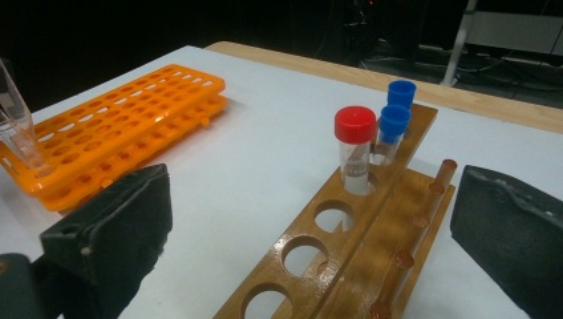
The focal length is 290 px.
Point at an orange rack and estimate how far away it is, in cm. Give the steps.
Position in the image: (98, 141)
Edges: (20, 185), (219, 78)
Span in the image = sqrt((219 - 20)^2 + (185 - 78)^2) = 226 px
True span ≈ 23.7 cm
Depth = focal length * true span / span in the image = 290 * 23.7 / 226 = 30.4 cm
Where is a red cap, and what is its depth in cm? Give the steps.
Position in the image: (355, 118)
Edges: (335, 124), (376, 124)
Span in the image = 376 - 335 = 41 px
True span ≈ 2.0 cm
Depth = focal length * true span / span in the image = 290 * 2.0 / 41 = 14.1 cm
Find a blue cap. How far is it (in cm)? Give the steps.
Position in the image: (396, 114)
Edges: (395, 105), (395, 136)
Span in the image = 136 - 105 = 31 px
True span ≈ 1.8 cm
Depth = focal length * true span / span in the image = 290 * 1.8 / 31 = 16.8 cm
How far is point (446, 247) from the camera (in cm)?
22.9
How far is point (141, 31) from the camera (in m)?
1.173
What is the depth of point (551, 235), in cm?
6.1
